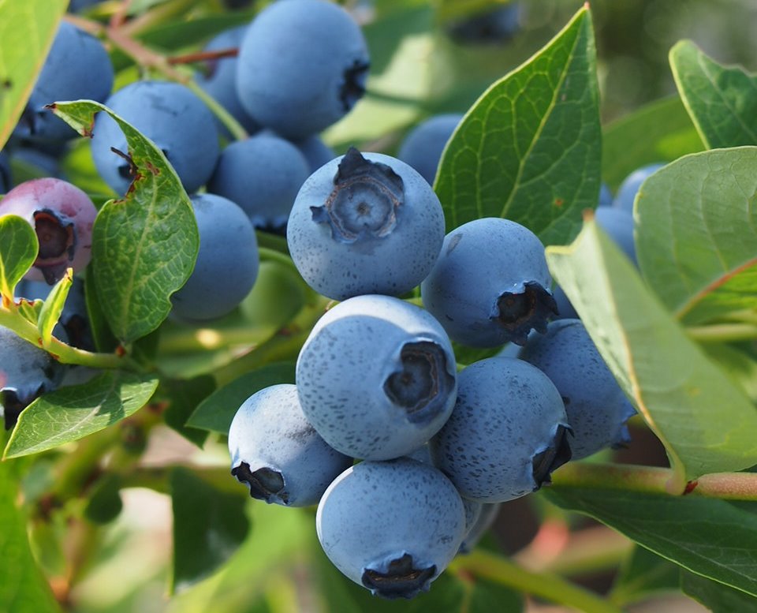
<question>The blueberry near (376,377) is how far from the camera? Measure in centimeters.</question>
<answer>12.9 centimeters.</answer>
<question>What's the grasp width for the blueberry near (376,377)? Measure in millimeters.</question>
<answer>16 millimeters.</answer>
